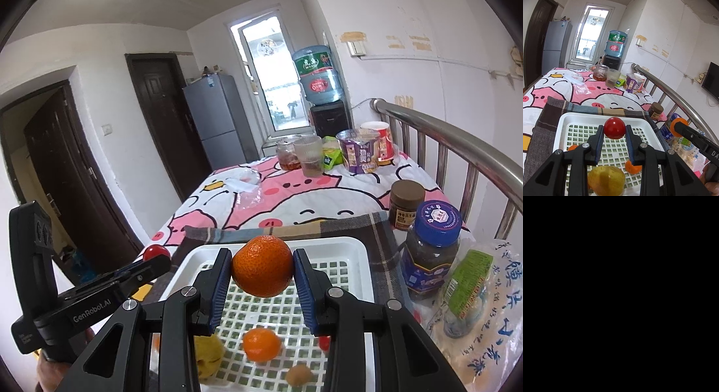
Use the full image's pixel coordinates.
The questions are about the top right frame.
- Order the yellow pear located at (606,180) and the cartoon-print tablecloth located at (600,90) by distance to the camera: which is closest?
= yellow pear
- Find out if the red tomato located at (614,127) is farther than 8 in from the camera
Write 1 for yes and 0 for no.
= 0
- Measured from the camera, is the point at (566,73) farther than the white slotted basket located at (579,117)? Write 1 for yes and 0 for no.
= 1
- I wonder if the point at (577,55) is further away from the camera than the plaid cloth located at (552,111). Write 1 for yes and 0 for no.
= 1
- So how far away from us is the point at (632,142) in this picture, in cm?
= 8.2
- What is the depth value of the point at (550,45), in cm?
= 139.4
